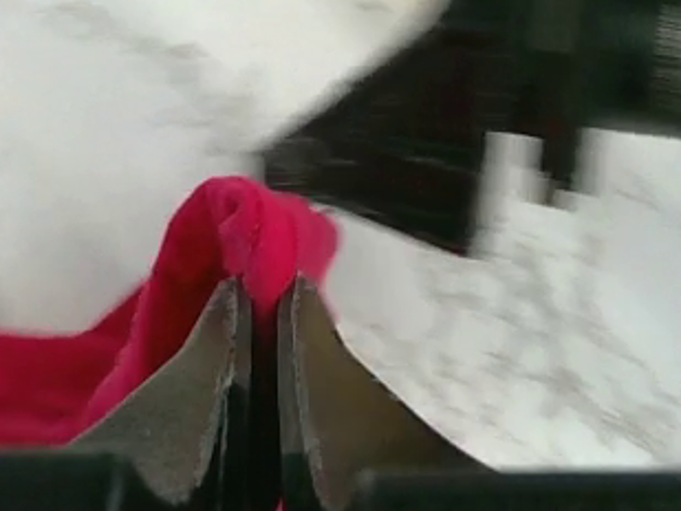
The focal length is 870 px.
[request] Distance of the point at [369, 249] from the lens?
[reply] The camera is 0.453 meters from the point at [369, 249].
[request] Give the depth of the point at [60, 366] relative to the camera.
[reply] Roughly 0.356 meters from the viewpoint.
[request] How far is the point at [318, 329] from me, looking through this camera?
[reply] The depth is 0.117 meters.
[request] Using depth, how far is the point at [27, 161] from the point at [640, 186]?
[reply] Estimated: 0.355 meters.
[request] How far is the point at [190, 133] from where the picture was taken?
[reply] Approximately 0.453 meters.
[request] How far away does the point at [27, 161] sit from the point where this was shot?
[reply] Somewhere near 0.416 meters.
